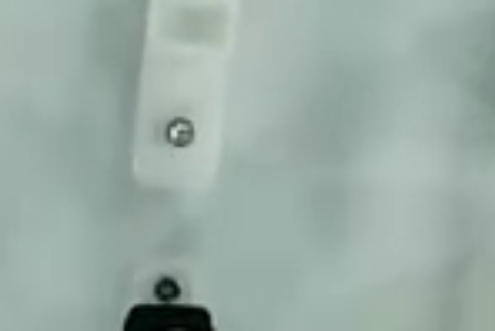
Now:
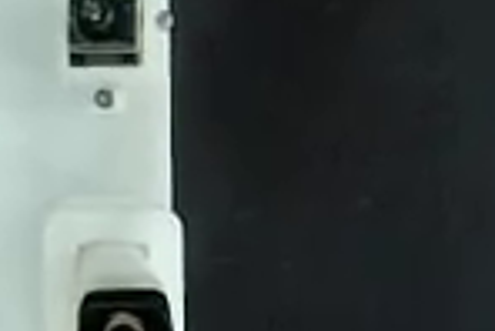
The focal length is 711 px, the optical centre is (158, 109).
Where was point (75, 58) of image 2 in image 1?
out of view
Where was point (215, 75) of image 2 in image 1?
out of view
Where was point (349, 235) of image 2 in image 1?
out of view
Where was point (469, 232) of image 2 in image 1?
out of view
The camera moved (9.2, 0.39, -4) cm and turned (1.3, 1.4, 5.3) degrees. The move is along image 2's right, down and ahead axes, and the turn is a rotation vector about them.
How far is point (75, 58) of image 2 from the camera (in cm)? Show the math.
Same point in image 1: out of view, so can't triangulate
Estimated depth ≈ 16.2 cm
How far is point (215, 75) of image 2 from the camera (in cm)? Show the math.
Same point in image 1: out of view, so can't triangulate
Estimated depth ≈ 19.2 cm
